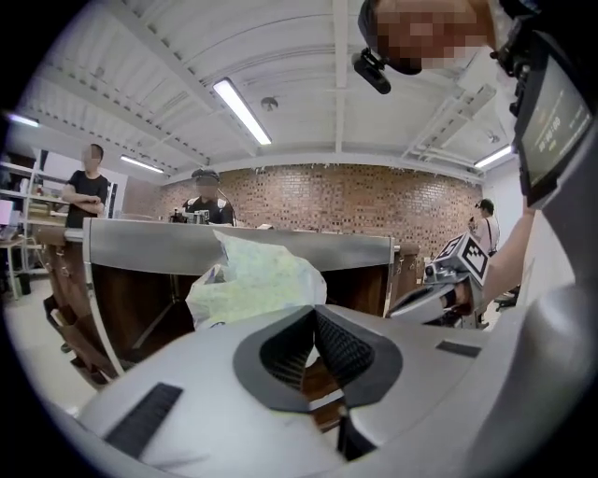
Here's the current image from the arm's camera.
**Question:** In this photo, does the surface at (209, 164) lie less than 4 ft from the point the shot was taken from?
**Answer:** Nope.

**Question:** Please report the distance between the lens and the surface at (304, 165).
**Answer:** About 7.9 ft.

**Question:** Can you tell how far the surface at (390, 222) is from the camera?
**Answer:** About 7.3 ft.

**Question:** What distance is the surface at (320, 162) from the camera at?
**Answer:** About 7.7 ft.

